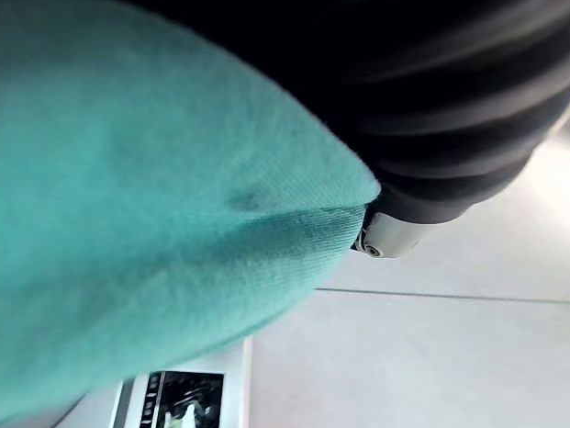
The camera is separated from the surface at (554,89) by two inches.
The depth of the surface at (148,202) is two inches.
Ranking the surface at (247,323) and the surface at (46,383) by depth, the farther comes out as the surface at (247,323).
